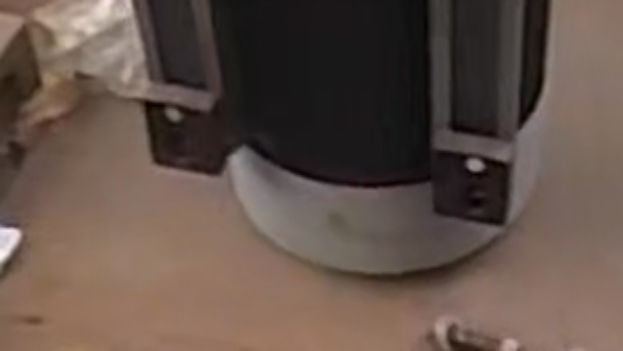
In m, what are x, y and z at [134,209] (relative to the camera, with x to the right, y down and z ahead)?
(-0.144, 0.029, 1.271)

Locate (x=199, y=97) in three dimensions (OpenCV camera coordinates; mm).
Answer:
(-78, -54, 1083)

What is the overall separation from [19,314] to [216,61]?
29.5cm

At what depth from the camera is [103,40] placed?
139.1 centimetres

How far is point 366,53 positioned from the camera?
1.04 metres

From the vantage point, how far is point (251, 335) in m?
1.19

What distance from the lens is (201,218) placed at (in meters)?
1.26

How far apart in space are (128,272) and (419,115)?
1.010 feet

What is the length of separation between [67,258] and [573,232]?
41.9 centimetres

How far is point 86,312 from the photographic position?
120.9 centimetres

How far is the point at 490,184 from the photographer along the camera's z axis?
1055 mm

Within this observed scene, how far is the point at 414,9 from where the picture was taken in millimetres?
999

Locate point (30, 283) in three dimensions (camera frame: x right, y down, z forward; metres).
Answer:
(-0.225, 0.087, 1.248)

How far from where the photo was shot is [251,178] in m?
1.21

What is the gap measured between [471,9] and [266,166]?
0.878ft

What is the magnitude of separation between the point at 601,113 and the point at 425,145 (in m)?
0.36

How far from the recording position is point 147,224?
1.26m

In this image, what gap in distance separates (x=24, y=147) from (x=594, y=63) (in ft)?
1.73
